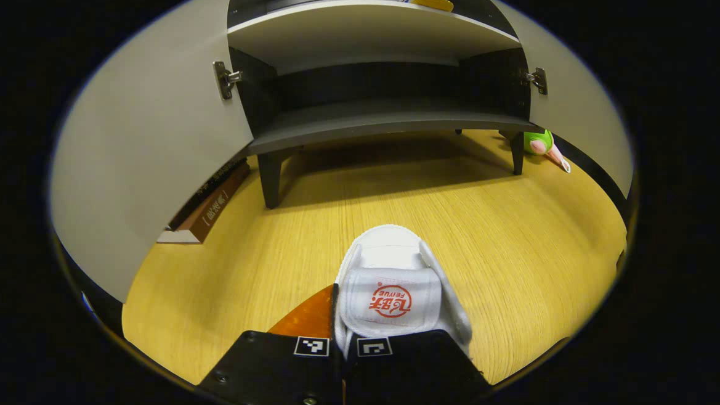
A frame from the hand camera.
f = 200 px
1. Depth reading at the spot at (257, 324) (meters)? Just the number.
0.142
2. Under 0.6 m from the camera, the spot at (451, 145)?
Yes.
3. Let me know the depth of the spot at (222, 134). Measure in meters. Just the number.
0.153
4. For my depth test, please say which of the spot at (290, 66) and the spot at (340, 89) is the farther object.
spot at (340, 89)
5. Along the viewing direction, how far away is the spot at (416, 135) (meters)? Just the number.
0.479
